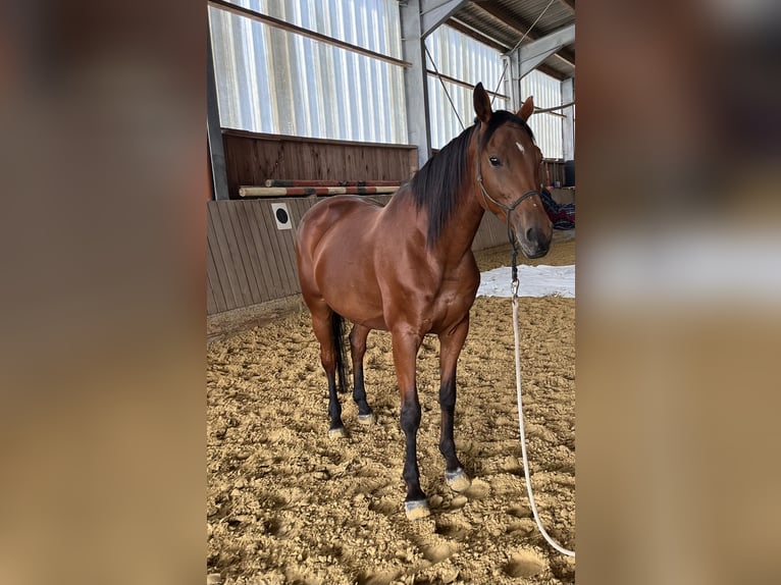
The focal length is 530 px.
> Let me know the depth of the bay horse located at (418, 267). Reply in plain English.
304 cm from the camera.
